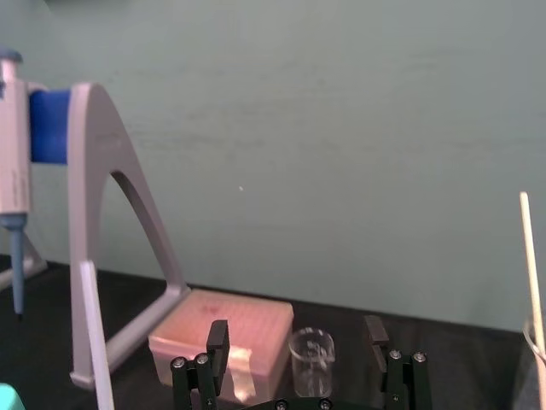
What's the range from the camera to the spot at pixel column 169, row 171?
74.9 cm
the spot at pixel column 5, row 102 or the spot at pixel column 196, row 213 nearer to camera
the spot at pixel column 5, row 102
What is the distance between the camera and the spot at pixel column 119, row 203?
81.2 cm
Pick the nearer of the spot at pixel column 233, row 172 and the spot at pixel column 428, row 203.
the spot at pixel column 428, row 203
